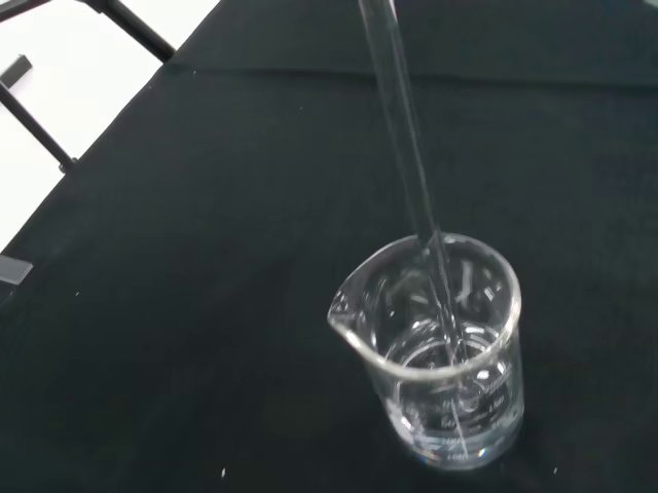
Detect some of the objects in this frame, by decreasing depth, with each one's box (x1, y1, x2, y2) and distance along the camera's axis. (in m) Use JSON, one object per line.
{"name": "gray plastic piece", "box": [0, 255, 33, 286], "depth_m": 0.463}
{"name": "clear glass beaker", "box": [328, 234, 523, 469], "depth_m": 0.248}

